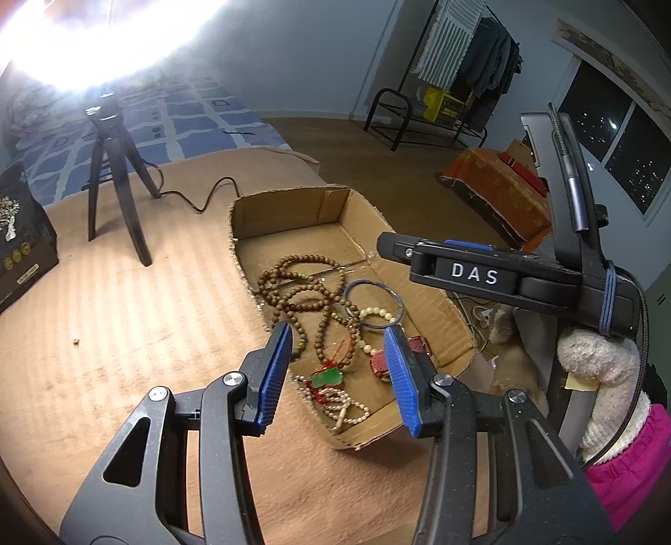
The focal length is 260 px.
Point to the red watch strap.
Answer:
[380, 361]

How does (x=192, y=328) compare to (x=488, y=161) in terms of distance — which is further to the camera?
(x=488, y=161)

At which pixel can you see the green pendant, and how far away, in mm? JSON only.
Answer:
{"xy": [329, 377], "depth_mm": 213}

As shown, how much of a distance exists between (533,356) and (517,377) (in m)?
0.016

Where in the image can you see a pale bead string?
(344, 409)

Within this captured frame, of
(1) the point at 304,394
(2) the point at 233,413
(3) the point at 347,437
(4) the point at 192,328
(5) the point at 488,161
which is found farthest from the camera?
(5) the point at 488,161

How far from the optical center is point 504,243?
4.066ft

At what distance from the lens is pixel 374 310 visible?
0.924 ft

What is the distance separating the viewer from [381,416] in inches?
7.76

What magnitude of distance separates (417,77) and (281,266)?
175.1cm

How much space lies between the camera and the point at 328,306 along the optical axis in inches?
10.51

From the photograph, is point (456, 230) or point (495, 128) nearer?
point (456, 230)

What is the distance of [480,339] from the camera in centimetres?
71.9

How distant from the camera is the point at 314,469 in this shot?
0.167 m

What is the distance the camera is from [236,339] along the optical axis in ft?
0.746

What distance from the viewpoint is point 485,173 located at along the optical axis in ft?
4.018

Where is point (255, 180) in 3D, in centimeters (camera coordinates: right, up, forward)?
(-13.5, 14.0, 40.2)

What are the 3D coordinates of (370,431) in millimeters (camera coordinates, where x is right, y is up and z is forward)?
(27, -131, 172)

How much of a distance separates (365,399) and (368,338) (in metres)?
0.066

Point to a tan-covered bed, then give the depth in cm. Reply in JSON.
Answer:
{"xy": [126, 315], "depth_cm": 20.0}

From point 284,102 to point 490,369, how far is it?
180.1 cm
